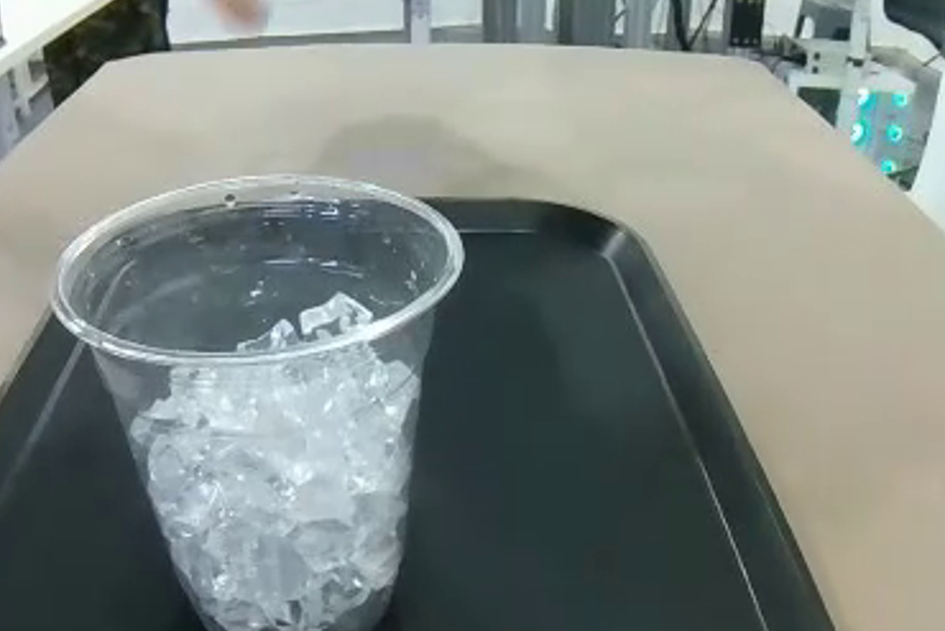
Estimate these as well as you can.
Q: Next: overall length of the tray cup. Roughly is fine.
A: 11 cm
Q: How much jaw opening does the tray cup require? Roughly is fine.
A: 7 cm
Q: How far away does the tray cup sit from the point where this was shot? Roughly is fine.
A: 23 cm
